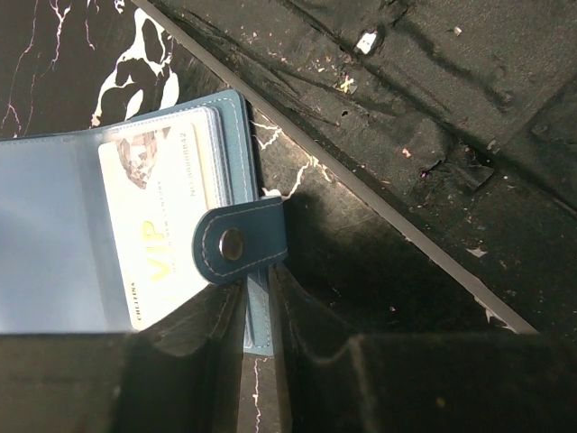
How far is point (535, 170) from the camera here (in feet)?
0.377

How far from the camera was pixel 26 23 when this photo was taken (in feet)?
0.624

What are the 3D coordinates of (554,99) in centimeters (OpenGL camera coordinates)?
(7.3, 3.2, -11.1)

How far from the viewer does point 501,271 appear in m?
0.135

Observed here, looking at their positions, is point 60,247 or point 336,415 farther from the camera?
point 60,247

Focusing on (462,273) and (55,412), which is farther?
(462,273)

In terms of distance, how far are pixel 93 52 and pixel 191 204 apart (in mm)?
92

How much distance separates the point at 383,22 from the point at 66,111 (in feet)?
0.510

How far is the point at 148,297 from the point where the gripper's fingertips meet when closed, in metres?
0.056

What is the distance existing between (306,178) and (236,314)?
5.8 centimetres

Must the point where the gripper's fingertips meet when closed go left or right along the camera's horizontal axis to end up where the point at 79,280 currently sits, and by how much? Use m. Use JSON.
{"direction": "left", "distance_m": 0.084}

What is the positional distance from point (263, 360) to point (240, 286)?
5.8 centimetres

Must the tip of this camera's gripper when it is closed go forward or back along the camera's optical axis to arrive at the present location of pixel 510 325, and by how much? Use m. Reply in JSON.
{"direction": "back", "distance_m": 0.027}

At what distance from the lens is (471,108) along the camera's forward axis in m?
0.119

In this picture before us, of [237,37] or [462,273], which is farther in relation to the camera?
[237,37]

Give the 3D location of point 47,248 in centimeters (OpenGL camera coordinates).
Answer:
(-10.8, -1.4, -16.6)

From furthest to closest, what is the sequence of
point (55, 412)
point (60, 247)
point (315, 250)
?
1. point (60, 247)
2. point (315, 250)
3. point (55, 412)

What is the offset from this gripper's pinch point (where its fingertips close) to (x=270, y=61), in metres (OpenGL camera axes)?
(0.005, 0.079, -0.003)

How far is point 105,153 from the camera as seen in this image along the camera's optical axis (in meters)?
0.162

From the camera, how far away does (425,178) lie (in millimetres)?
136

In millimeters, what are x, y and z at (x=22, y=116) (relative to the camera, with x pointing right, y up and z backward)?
(-147, 55, -204)

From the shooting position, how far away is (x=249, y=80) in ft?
0.512

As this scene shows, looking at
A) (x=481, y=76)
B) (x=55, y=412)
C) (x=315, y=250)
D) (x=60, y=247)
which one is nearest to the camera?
(x=55, y=412)

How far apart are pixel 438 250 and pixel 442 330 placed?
1.06 inches

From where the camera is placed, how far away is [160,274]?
16.3 cm

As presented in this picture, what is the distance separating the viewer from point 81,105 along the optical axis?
0.183m
